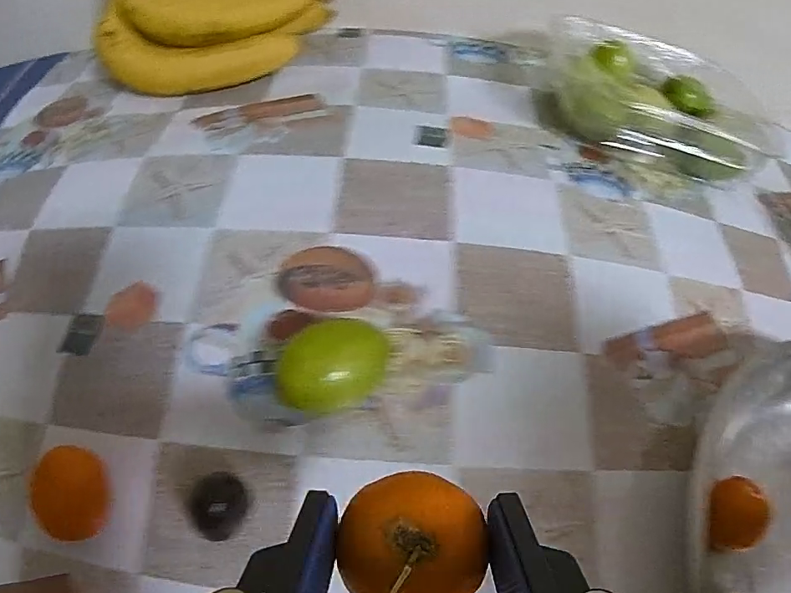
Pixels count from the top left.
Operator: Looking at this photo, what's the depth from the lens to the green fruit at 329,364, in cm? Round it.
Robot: 20 cm.
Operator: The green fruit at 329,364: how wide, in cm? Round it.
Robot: Probably around 4 cm.
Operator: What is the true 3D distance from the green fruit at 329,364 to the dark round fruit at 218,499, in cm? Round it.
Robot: The distance is about 7 cm.
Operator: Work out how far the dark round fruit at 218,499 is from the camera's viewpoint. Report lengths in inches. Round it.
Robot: 7 in from the camera.
